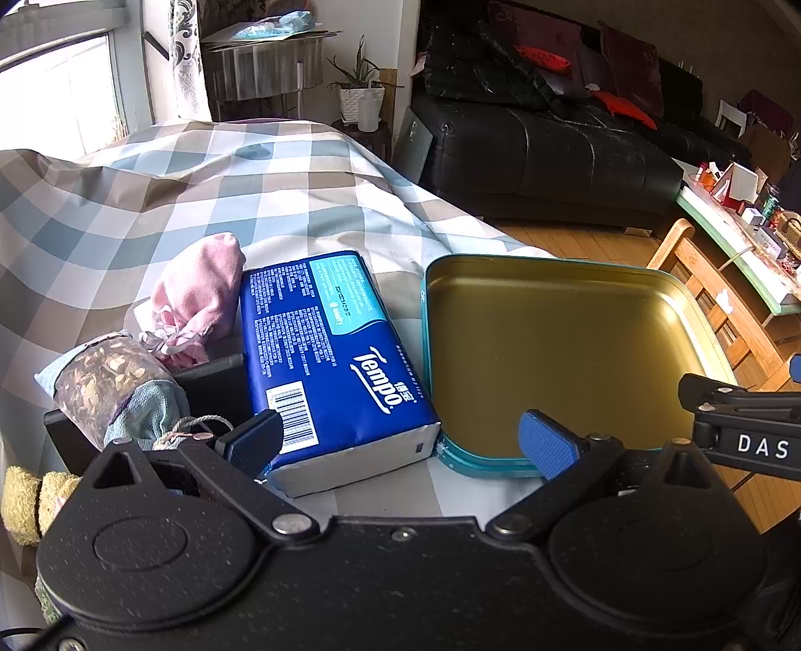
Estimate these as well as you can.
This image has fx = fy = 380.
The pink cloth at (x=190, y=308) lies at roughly 225mm from the camera.
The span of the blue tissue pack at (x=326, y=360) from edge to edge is 92mm.
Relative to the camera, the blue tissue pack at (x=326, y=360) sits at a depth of 210mm.
